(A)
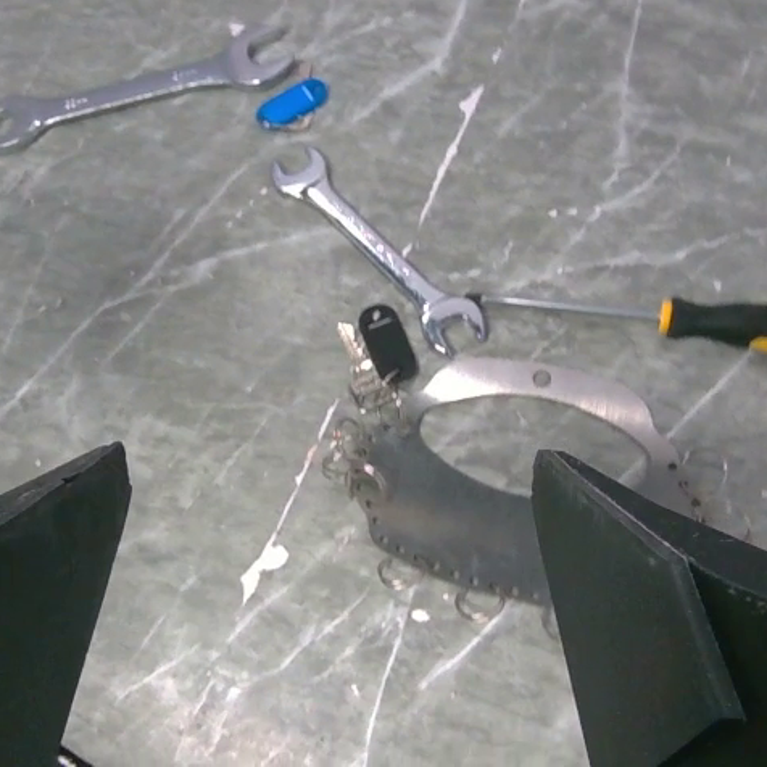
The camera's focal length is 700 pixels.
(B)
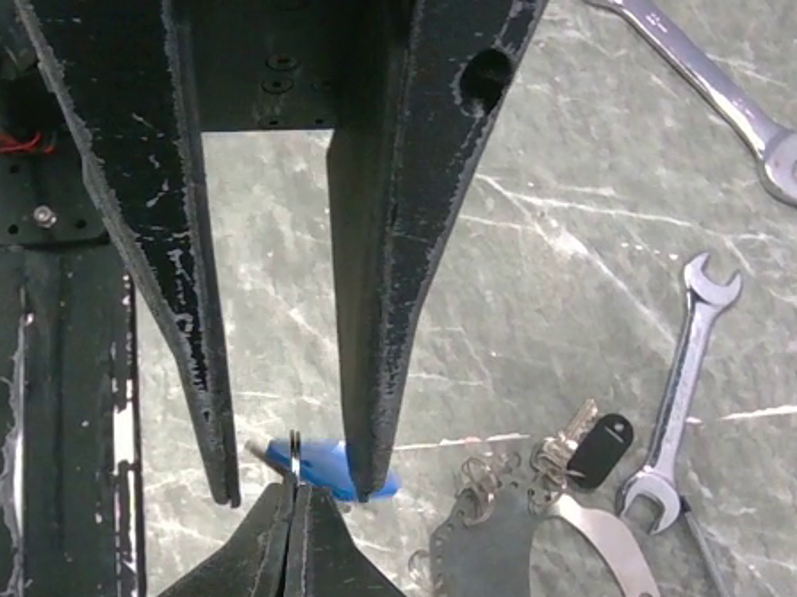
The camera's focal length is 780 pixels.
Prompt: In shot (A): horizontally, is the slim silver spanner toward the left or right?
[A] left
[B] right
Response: A

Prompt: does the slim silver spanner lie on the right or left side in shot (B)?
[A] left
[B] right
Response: B

